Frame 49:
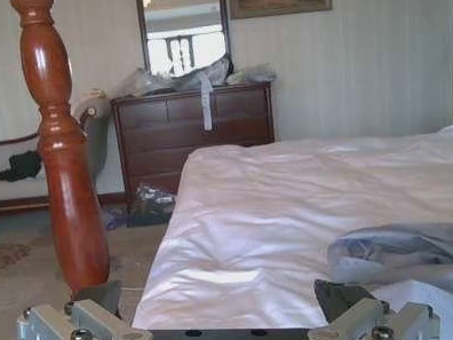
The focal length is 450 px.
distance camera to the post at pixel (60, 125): 0.77 m
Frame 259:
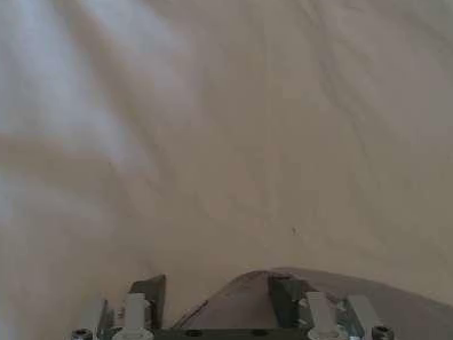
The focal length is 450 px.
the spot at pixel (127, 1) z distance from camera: 0.29 m
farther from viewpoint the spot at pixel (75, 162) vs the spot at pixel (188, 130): the spot at pixel (188, 130)
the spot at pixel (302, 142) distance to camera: 0.33 m
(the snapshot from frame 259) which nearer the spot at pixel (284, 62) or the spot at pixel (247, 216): the spot at pixel (247, 216)
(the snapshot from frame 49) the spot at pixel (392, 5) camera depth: 3.76 m
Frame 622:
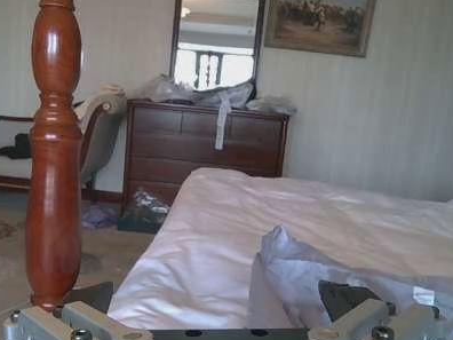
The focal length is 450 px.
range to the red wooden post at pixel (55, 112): 0.72 m
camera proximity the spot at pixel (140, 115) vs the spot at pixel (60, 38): the spot at pixel (60, 38)
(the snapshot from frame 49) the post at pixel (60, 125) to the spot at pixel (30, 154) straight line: 2.92 m
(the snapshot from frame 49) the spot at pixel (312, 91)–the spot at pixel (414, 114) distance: 0.88 m
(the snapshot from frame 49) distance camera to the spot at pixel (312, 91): 3.85 m
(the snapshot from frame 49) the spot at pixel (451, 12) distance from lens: 3.79 m
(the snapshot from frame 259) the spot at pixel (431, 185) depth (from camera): 0.41 m
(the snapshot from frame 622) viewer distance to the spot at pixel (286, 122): 3.30 m
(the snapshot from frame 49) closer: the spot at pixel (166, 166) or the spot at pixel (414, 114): the spot at pixel (166, 166)
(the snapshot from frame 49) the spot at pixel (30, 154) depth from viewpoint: 3.41 m
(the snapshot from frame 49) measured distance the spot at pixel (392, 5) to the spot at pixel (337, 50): 0.54 m
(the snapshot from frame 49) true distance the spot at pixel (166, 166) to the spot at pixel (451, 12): 2.61 m
